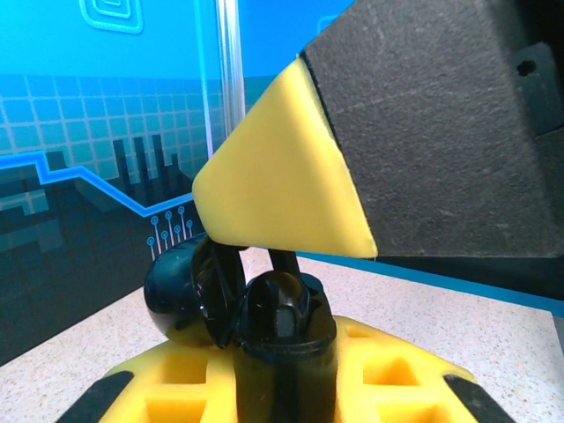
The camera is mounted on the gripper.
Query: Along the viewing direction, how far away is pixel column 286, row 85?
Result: 5.4 centimetres.
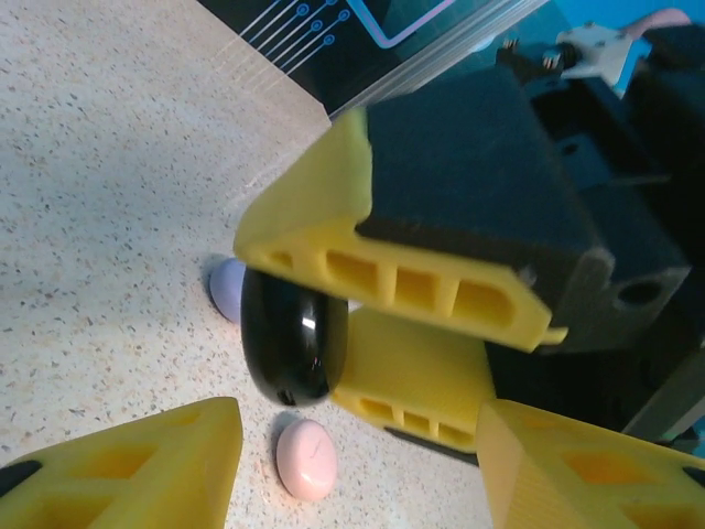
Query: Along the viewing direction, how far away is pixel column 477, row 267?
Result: 6.6 centimetres.
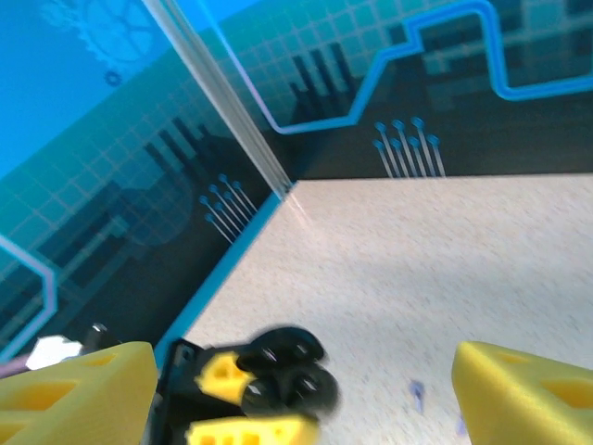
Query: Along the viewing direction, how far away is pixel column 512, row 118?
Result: 54.4 centimetres.
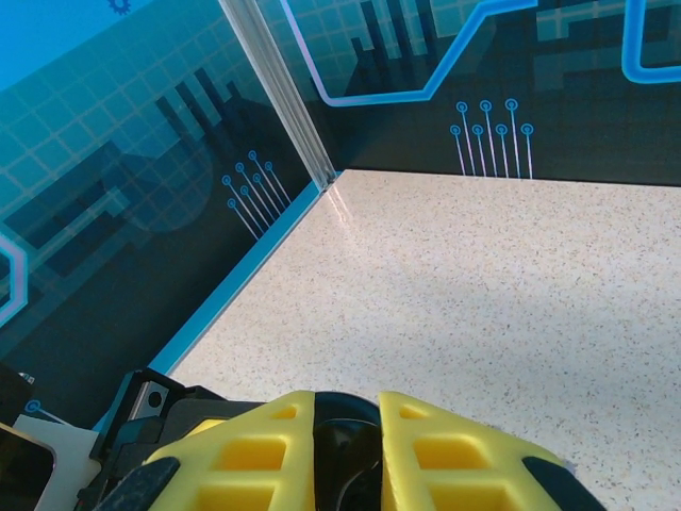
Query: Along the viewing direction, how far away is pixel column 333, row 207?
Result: 79.4 centimetres.
